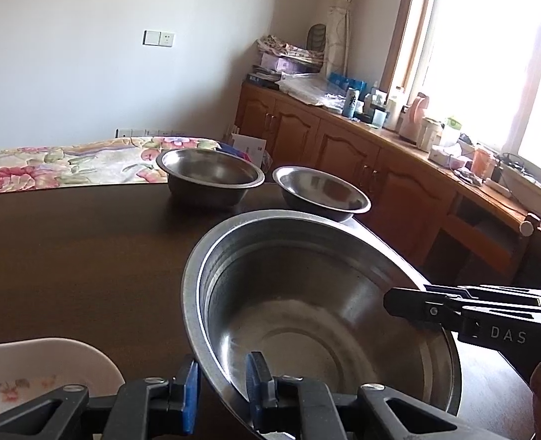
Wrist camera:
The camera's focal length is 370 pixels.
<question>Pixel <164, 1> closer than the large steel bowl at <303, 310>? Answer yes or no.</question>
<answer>no</answer>
